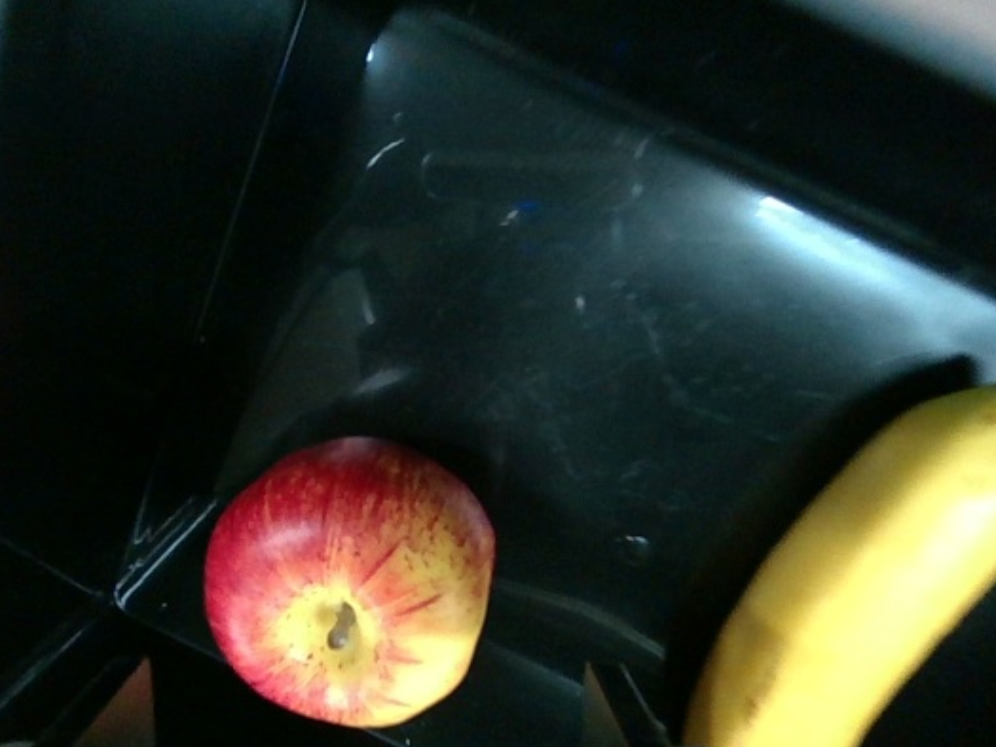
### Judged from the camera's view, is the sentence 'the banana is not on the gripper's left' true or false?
true

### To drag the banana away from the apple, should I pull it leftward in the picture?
no

